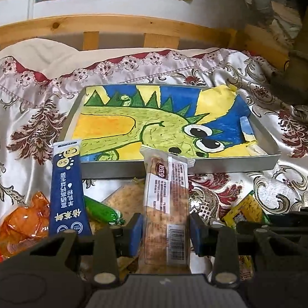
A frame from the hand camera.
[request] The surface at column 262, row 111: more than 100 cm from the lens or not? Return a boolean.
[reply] False
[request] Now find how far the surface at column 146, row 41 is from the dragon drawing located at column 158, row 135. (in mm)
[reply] ~392 mm.
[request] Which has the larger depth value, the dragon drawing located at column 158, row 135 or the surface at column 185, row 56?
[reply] The surface at column 185, row 56.
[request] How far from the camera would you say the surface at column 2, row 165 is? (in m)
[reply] ~0.273 m.
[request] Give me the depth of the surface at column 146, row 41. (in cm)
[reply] ~58.5 cm.
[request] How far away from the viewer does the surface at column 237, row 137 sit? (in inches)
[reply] ~14.8 in.
